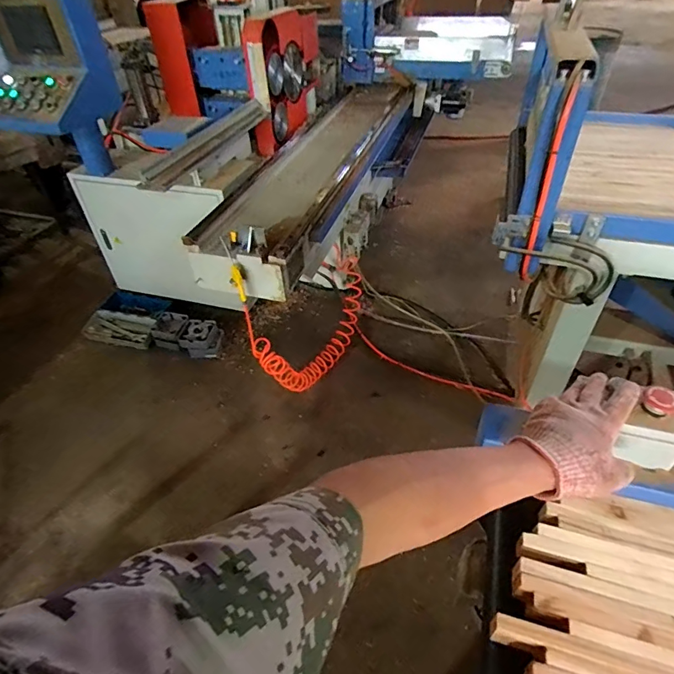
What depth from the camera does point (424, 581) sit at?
139.3 centimetres

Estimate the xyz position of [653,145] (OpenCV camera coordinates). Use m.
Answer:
(1.047, -0.634, 1.453)

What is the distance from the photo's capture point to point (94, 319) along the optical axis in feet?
6.794

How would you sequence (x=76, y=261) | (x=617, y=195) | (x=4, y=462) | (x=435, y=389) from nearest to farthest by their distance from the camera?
(x=617, y=195), (x=4, y=462), (x=435, y=389), (x=76, y=261)

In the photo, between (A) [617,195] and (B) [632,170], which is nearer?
(A) [617,195]

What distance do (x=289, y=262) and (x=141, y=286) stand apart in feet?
4.047

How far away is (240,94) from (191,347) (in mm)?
1366

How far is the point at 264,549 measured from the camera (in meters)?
0.272

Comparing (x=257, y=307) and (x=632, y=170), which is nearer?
(x=632, y=170)

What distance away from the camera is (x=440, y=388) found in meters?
1.958

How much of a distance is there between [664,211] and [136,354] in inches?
80.67

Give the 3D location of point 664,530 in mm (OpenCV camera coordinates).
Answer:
(398, 235, 534)

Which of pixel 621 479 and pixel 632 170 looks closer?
pixel 621 479

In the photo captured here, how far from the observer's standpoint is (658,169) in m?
1.323

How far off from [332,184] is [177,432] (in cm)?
120.2

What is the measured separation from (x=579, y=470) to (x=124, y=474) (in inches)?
65.39

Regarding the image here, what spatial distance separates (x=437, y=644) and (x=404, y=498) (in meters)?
1.212

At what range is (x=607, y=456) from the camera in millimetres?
472

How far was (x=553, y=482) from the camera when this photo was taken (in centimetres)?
45.0

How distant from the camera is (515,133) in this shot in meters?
1.592

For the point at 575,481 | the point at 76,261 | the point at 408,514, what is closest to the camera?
the point at 408,514

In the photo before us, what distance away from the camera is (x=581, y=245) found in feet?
3.688

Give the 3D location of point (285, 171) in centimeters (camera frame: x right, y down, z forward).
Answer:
(-21.8, -69.8, 185.4)
